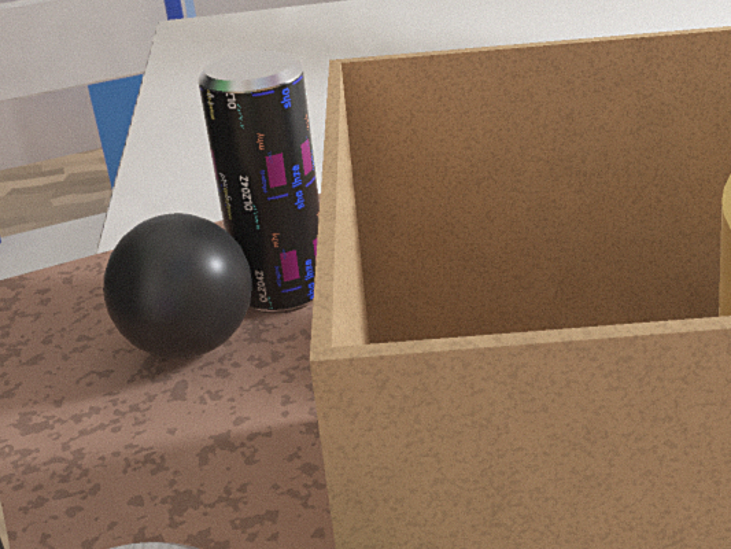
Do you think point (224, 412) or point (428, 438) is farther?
point (224, 412)

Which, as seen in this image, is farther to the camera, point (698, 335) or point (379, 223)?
point (379, 223)

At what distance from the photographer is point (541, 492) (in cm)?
23.4

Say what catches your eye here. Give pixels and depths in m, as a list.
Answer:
- ball (177,286): 0.477 m
- can (265,172): 0.505 m

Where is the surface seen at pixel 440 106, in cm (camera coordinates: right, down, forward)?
(3.0, -6.6, 39.2)

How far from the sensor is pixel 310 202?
0.529 m

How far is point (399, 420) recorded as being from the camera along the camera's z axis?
223 millimetres

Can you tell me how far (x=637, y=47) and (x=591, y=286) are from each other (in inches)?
4.18

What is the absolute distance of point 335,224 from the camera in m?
0.268

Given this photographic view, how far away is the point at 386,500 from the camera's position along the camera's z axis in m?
0.235

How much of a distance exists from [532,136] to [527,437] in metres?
0.198

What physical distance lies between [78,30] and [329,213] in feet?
4.853

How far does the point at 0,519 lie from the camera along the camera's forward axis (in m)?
1.810

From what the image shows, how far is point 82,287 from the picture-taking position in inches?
23.47

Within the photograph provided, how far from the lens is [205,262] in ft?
1.584

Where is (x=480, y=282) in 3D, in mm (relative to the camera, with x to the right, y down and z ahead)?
(50, 3, 433)

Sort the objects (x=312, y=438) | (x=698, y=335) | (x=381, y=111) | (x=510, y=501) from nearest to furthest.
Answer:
1. (x=698, y=335)
2. (x=510, y=501)
3. (x=381, y=111)
4. (x=312, y=438)

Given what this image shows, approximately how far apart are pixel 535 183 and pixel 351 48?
22.41 inches
